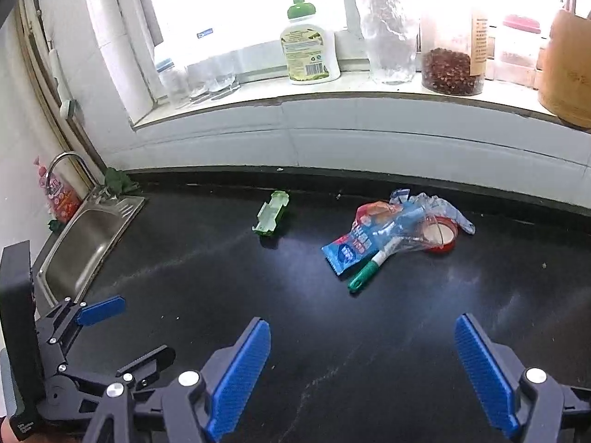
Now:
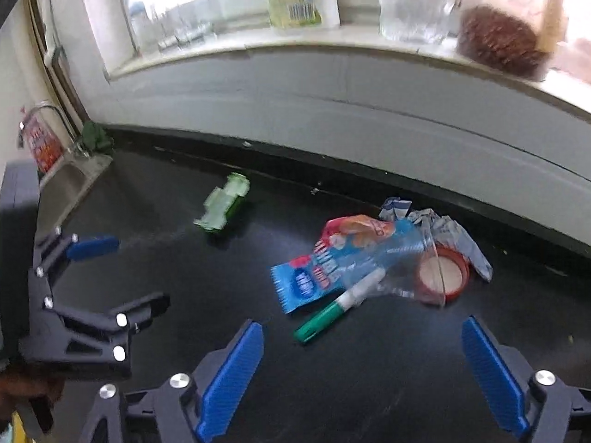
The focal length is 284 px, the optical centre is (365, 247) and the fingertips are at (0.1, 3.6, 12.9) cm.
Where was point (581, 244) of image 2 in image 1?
[537, 198]
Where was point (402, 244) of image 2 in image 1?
[409, 217]
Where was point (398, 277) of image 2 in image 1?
[410, 238]
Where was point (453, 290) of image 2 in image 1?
[448, 241]
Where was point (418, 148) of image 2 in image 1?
[408, 153]
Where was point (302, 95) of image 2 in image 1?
[321, 128]
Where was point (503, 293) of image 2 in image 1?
[485, 242]
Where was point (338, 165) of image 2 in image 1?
[354, 174]
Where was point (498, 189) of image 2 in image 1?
[468, 171]
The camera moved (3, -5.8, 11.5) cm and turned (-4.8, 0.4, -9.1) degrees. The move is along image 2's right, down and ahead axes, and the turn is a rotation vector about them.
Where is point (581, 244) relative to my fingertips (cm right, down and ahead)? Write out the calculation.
In image 1: (537, 198)
Lens distortion: too large to triangulate
Estimated depth ~ 23.7 cm
Right of the camera ~ 23.0 cm
Down from the camera ~ -0.3 cm
From the fingertips = (right, down, depth) - fingertips = (23.0, -0.3, 23.7) - (0.1, 3.6, 12.9) = (22.9, -3.9, 10.8) cm
If I closed now, would that point be between the fingertips? no
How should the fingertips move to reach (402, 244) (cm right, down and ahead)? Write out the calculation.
In image 1: (409, 217)
Lens distortion: small
With the camera's turn undone = (409, 217) rotated by (4.8, -0.4, 9.1) degrees = (414, 200)
Parallax in y = 200 - 244 = -44 px
Pixels from centre = 200 - 247 = -47 px
Depth = (focal length * move down - pixels from centre * move ahead) / parallax = (284 * (-5.8) - (-47) * 11.5) / (-44) = (-1647.2 - (-540.5)) / (-44) = -1106.7 / (-44) = 25.2 cm
Right of the camera = (x - centre x) * depth / focal length = (402 - 365) * 25.2 / 284 = 3.3 cm
Down from the camera = (y - centre y) * depth / focal length = (244 - 247) * 25.2 / 284 = -0.3 cm
From the fingertips = (right, down, depth) - fingertips = (3.3, -0.3, 25.2) - (0.1, 3.6, 12.9) = (3.2, -3.9, 12.3) cm
If I closed now, would that point be between the fingertips? no
